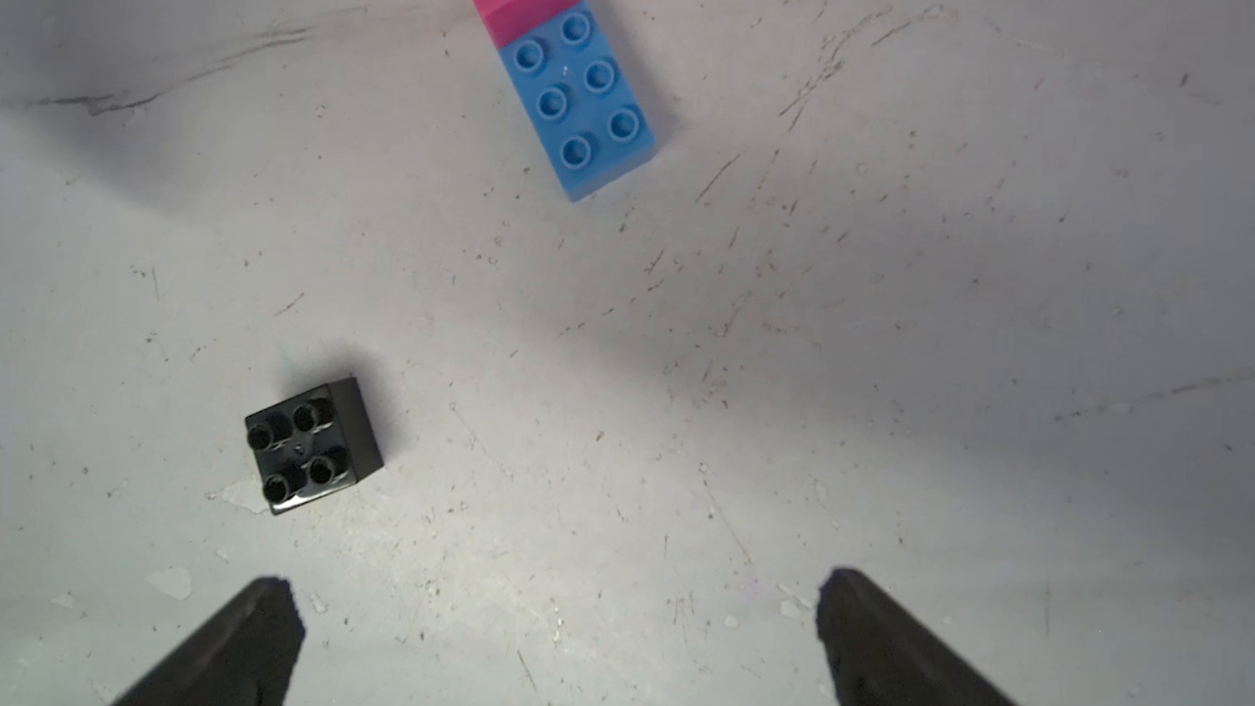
### Can you estimate how long the blue brick is? (in inches) No need to be exact.
2 in

### I want to know how far the blue brick is from the camera. (in inches) No need to be exact.
7 in

### Tell me if the blue brick would slide into a 3 in opening without touching the sides. Write 1 for yes and 0 for no.
1

